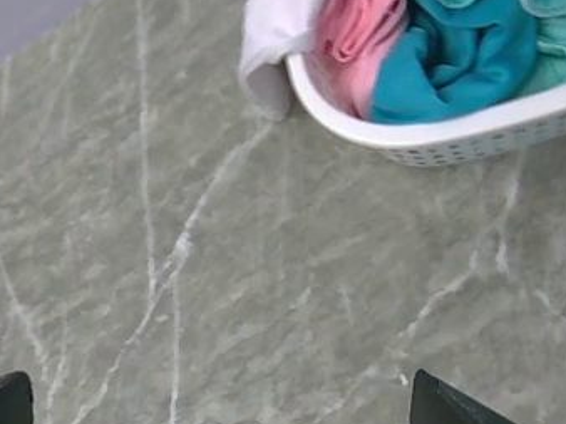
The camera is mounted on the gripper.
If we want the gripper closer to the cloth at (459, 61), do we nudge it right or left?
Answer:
right
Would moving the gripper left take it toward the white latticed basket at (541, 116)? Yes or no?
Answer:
no
